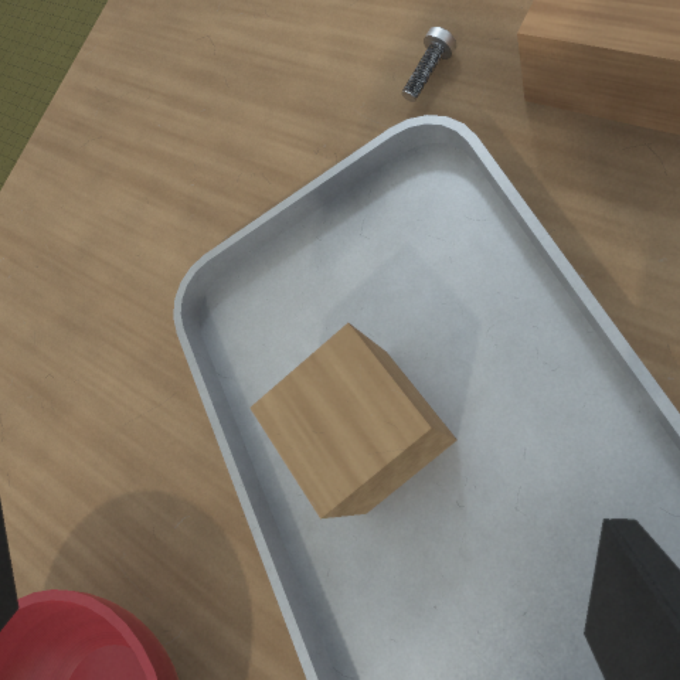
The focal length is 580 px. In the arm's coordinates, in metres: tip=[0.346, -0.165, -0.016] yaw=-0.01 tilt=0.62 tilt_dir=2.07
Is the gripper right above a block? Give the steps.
Block: pixel (350, 425)
Going straight down, the gripper lands at: (415, 533)
Offset right in the picture ≈ -0.008 m
Offset up in the picture ≈ 0.027 m
Picture right, in the arm's axes = (cos(yaw), sin(yaw)) = (cos(-0.01), sin(-0.01)) = (1.000, -0.010)
Picture up, in the arm's axes = (-sin(yaw), cos(yaw)) = (0.010, 1.000)
Move = offset right × picture right + offset up × picture up = -0.008 × (1.000, -0.010) + 0.027 × (0.010, 1.000) = (-0.008, 0.027) m
Target = tip + move = (0.346, -0.165) + (-0.008, 0.027) = (0.338, -0.138) m
Length of the move = √((-0.008)² + 0.027²) = 0.028 m
Lined up (within 0.02 m)? 0.028 ≥ 0.02, so no
